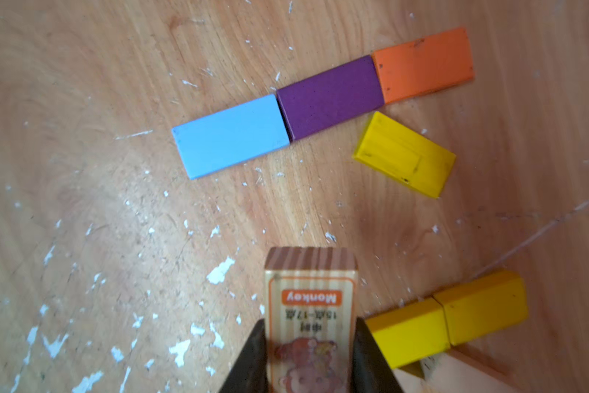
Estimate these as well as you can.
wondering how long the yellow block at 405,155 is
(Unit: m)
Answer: 0.063
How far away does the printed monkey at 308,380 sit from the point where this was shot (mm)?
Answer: 80
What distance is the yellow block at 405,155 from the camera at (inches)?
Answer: 6.1
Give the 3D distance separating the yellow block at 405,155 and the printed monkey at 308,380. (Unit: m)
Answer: 0.125
